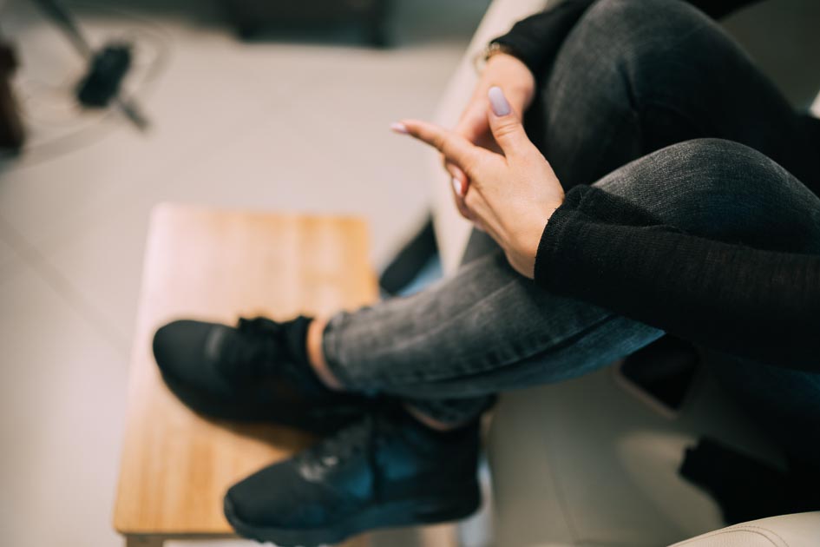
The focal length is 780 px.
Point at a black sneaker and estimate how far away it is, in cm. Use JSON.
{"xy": [251, 374], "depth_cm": 87.0}
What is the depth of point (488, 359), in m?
0.739
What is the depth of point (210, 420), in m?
0.902
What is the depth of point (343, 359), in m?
0.840
